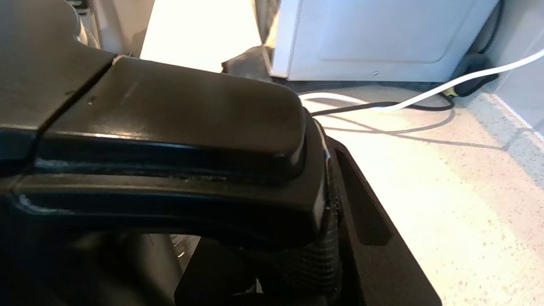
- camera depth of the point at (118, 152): 52 mm
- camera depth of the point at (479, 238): 361 mm
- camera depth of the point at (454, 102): 560 mm
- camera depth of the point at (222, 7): 709 mm
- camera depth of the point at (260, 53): 544 mm
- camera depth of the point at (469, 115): 535 mm
